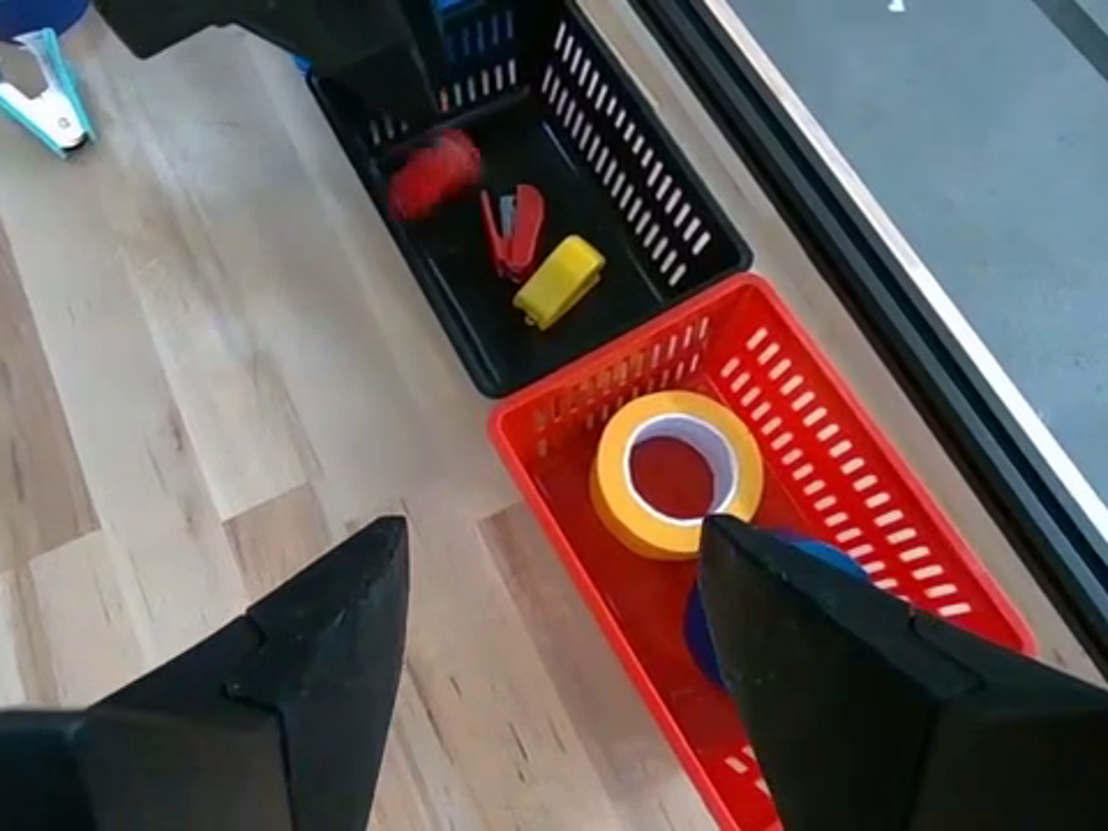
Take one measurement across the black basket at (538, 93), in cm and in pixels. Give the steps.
Real span: about 11.2 cm
Edge pixels: (400, 244), (648, 106)
Apparent span = sqrt((648 - 400)^2 + (244 - 106)^2) = 284 px
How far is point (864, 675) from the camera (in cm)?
6.7
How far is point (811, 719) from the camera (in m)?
0.076
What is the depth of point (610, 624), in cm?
22.9
